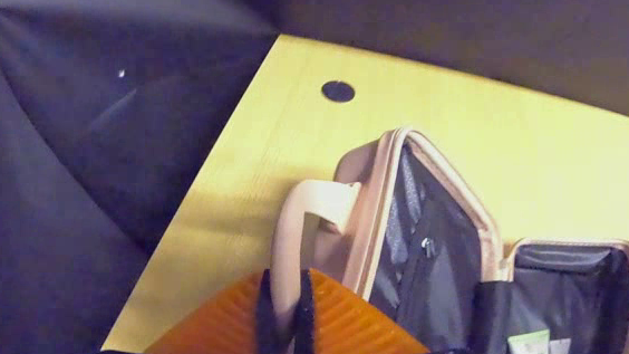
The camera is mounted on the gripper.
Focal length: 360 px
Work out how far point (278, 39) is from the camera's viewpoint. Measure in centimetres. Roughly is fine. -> About 59 cm.
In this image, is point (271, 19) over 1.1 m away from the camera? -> Nope.
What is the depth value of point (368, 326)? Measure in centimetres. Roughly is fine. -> About 11 cm.
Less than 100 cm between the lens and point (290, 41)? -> Yep.
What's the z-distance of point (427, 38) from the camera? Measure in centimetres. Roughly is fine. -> About 51 cm.
